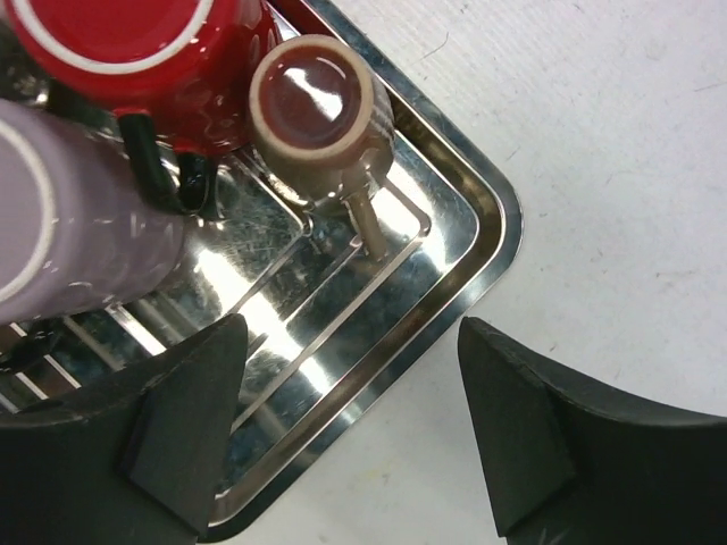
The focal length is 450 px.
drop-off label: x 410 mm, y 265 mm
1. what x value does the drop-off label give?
The drop-off x is 410 mm.
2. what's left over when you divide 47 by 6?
The remainder is 5.
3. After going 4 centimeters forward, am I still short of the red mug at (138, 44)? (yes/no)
Yes
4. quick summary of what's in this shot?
Upside-down mugs in red, pale purple and brown sit on a shiny metal tray on a white surface, with two dark gripper fingers at the bottom.
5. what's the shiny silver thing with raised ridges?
a metal tray
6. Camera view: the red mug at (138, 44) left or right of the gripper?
left
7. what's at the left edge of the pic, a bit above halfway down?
It's a pale purple mug turned upside down.
